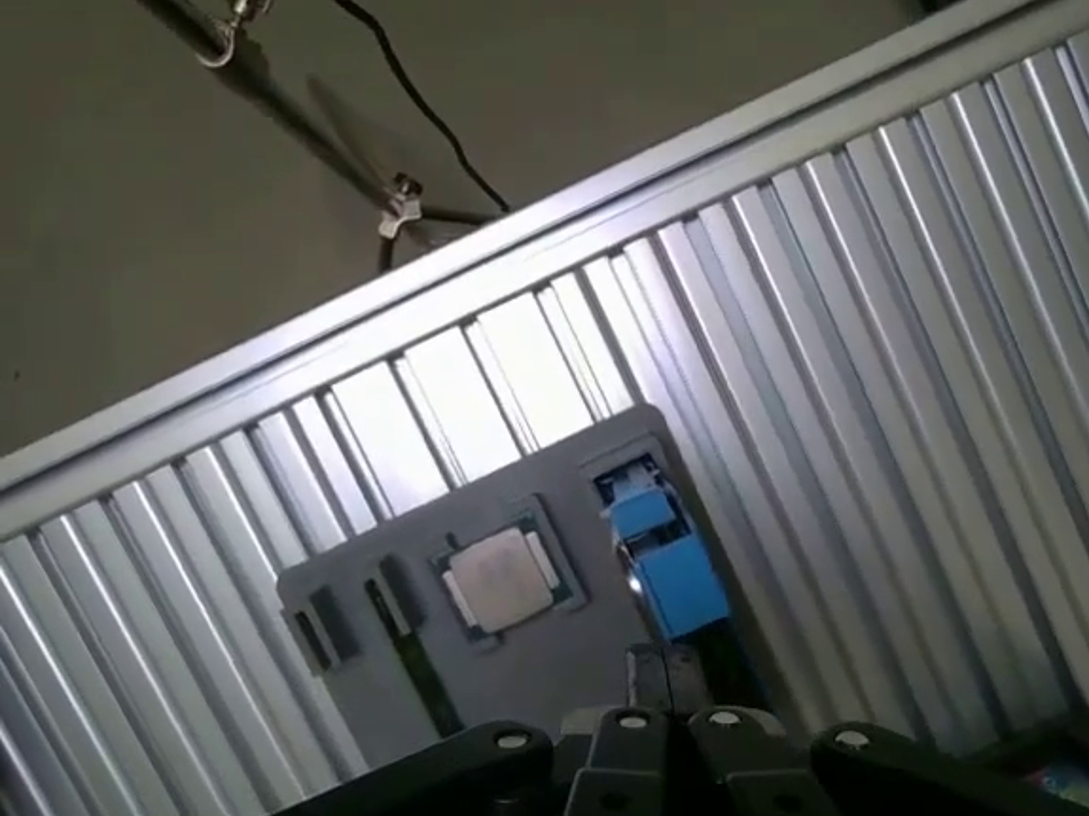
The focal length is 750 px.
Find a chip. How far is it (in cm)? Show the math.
Location: (497, 582)
Edges: (457, 603), (539, 562)
Apparent span = sqrt((539 - 457)^2 + (603 - 562)^2) = 92 px
Physical span ≈ 4.3 cm
Depth = focal length * physical span / apparent span = 750 * 4.3 / 92 = 35.1 cm
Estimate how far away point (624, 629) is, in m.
0.368
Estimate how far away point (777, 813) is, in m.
0.085
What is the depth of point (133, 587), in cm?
36.8
